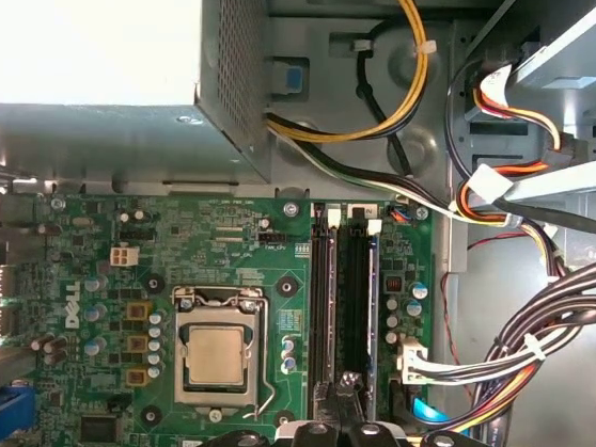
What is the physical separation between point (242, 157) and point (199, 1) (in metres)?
0.073

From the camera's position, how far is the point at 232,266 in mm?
238

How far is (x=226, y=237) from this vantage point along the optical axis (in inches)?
9.41

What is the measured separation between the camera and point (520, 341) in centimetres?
18.2

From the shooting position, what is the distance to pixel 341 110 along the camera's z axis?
0.249 metres

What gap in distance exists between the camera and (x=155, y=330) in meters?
0.231

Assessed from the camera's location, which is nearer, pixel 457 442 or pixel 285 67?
pixel 457 442

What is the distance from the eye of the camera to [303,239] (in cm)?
23.7

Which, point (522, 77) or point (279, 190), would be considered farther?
point (279, 190)

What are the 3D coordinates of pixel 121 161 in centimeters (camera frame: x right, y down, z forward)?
(-7.6, -2.7, 18.4)

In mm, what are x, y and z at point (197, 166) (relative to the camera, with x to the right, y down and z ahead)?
(-45, -25, 190)

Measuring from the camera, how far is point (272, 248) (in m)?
0.238

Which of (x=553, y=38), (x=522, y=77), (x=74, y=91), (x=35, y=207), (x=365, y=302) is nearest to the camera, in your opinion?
(x=74, y=91)

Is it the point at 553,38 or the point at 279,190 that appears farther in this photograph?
the point at 279,190

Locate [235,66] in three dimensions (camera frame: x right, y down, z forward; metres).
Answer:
(-0.021, -0.052, 0.142)

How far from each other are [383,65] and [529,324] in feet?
0.531

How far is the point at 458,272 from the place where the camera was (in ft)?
0.784

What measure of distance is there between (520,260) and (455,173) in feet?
0.218

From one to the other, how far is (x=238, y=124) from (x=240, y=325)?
0.408 feet

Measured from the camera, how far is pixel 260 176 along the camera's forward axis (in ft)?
0.707

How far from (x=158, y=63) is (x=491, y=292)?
0.224 meters

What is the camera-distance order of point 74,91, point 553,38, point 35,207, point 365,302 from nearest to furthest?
point 74,91 < point 553,38 < point 365,302 < point 35,207
